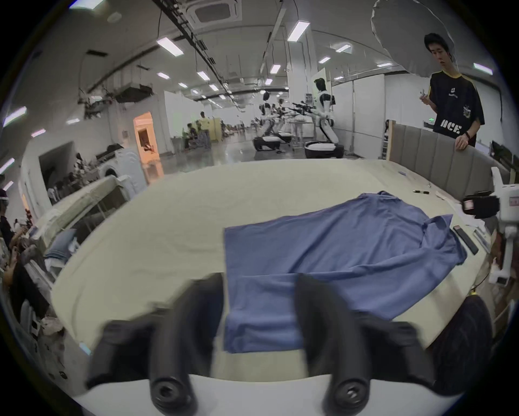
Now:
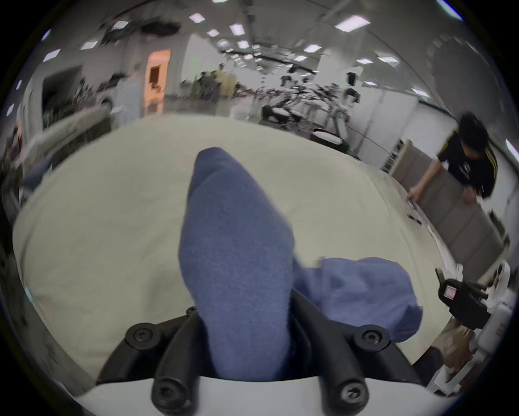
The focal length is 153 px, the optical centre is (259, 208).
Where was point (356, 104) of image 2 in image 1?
[334, 106]
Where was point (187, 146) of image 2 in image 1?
[209, 202]
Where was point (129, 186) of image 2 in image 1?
[176, 246]
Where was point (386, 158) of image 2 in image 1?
[381, 143]
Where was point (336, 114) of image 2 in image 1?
[321, 122]
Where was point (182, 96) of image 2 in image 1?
[177, 151]
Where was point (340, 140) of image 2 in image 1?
[333, 145]
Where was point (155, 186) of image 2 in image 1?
[199, 241]
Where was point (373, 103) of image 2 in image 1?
[349, 96]
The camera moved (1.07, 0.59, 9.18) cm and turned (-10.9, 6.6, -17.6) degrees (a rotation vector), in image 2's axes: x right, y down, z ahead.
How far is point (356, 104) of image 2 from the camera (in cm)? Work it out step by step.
Match in image 1: (334, 106)
Lens distortion: too large to triangulate
Depth ≈ 285.8 cm
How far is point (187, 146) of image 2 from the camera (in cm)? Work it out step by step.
Match in image 1: (209, 202)
Lens distortion: too large to triangulate
Depth ≈ 44.7 cm
